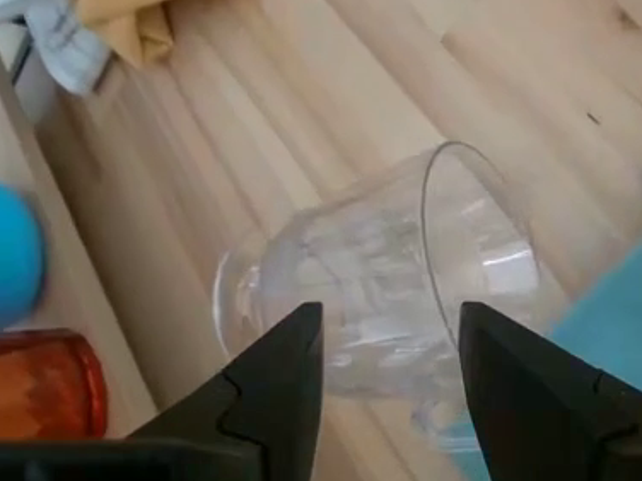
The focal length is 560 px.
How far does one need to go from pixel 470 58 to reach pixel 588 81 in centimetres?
4.2

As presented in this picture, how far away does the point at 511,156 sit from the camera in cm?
18.9

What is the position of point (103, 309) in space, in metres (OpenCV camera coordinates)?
(-0.108, 0.034, 0.283)

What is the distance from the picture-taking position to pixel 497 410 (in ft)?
0.29

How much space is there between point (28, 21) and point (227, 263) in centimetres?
22.2

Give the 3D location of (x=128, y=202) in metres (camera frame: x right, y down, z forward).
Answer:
(-0.112, -0.023, 0.330)

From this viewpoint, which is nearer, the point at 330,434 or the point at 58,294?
the point at 330,434

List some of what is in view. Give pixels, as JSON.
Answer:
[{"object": "tipped clear glass cup", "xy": [376, 287]}]

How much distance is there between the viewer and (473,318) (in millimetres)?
99

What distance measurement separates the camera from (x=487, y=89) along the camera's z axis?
0.19 m

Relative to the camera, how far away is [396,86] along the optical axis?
0.22 m

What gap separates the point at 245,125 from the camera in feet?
0.88

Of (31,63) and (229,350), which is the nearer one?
(229,350)

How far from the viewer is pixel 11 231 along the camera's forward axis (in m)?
0.28

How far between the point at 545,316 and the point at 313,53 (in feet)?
0.47

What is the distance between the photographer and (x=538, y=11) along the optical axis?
18.1 centimetres
